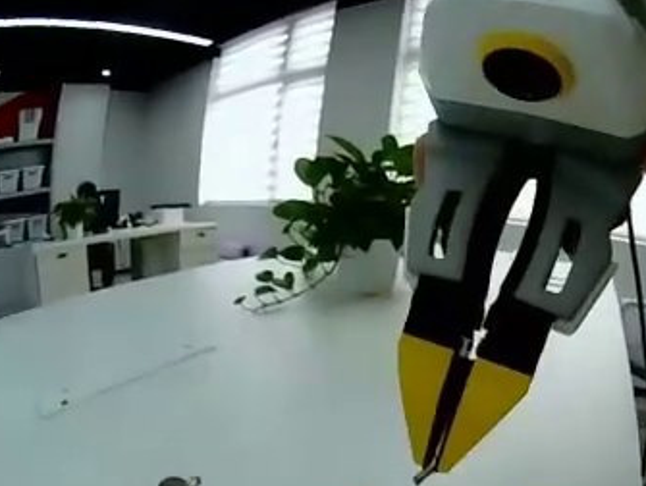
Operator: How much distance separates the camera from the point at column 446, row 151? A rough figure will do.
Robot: roughly 15 centimetres
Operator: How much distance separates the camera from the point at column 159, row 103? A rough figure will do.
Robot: roughly 507 centimetres
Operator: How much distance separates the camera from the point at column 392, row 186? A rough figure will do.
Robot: roughly 84 centimetres
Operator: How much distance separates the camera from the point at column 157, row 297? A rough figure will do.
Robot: roughly 91 centimetres
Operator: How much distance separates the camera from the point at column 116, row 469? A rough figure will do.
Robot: roughly 29 centimetres
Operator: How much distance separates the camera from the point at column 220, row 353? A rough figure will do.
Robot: roughly 56 centimetres
